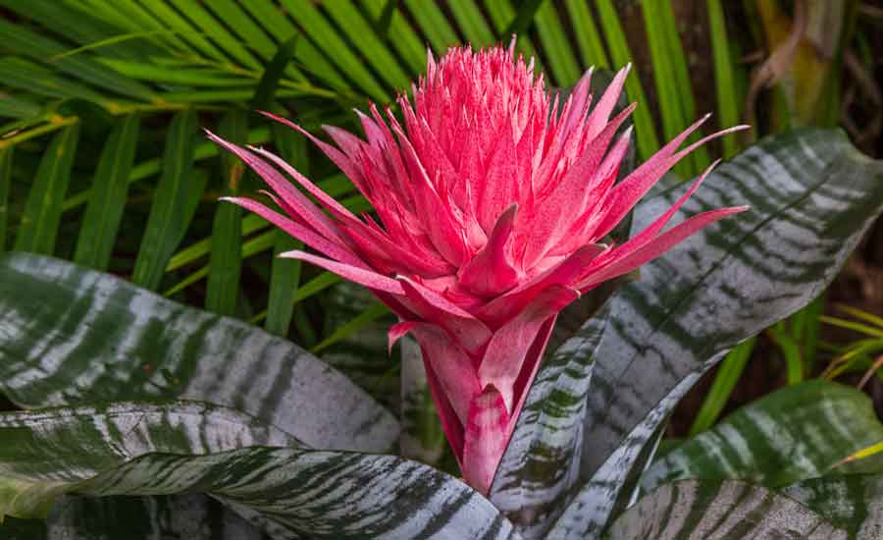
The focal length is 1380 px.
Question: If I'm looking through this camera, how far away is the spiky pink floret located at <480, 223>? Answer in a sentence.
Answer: From the viewpoint of this photo, the spiky pink floret located at <480, 223> is 0.407 m away.

